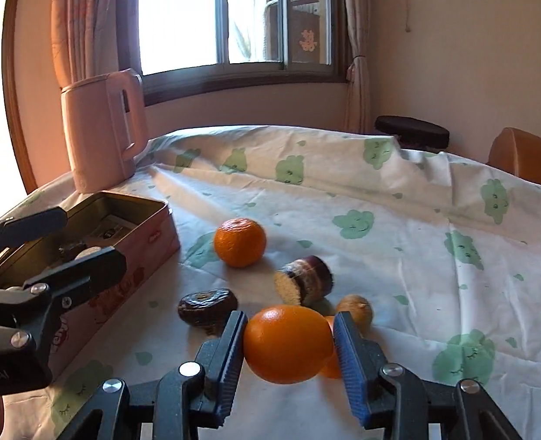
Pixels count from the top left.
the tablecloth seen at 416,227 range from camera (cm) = 26.5
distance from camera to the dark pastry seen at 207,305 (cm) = 16.3
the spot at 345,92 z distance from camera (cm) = 208.2
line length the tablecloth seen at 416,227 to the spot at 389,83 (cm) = 237.5
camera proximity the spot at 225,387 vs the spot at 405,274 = spot at 225,387
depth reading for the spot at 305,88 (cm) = 176.3
